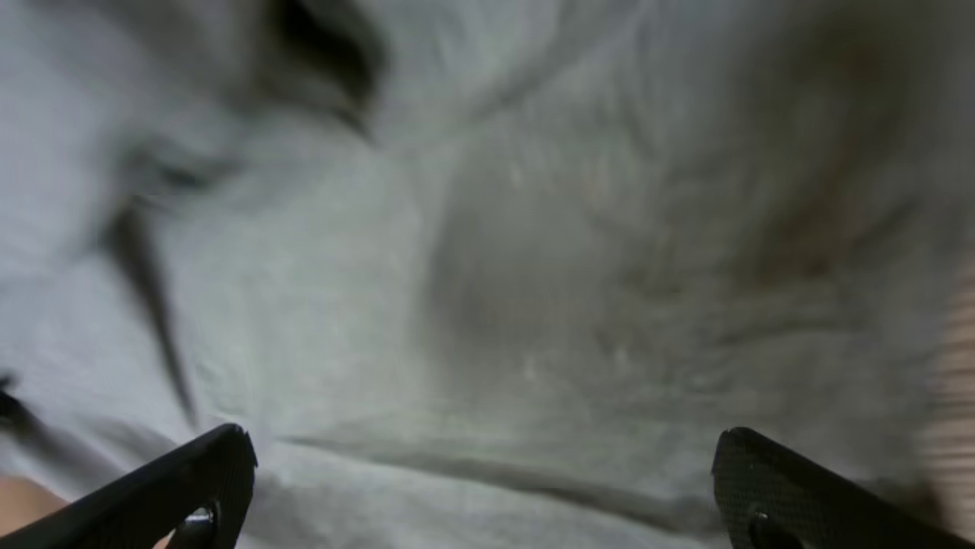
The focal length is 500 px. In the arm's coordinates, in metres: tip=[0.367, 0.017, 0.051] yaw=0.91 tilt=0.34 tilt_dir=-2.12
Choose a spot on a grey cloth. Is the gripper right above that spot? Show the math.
Grey cloth: at (614, 261)
Spot straight below the gripper: (552, 305)
Gap right in the picture ~ 0.016 m
Gap up in the picture ~ 0.017 m
Picture right, in the arm's axes = (cos(yaw), sin(yaw)) = (cos(0.91), sin(0.91)) = (0.614, 0.790)
Picture up, in the arm's axes = (-sin(yaw), cos(yaw)) = (-0.790, 0.614)
Move = gap right * picture right + gap up * picture up = 0.016 * (0.614, 0.790) + 0.017 * (-0.790, 0.614) = (-0.004, 0.023) m
Goal = tip + move = (0.367, 0.017) + (-0.004, 0.023) = (0.363, 0.040) m
Length of the move = sqrt((-0.004)**2 + 0.023**2) = 0.023 m
Lined up (within 0.02 m)? 0.023 >= 0.02, so no
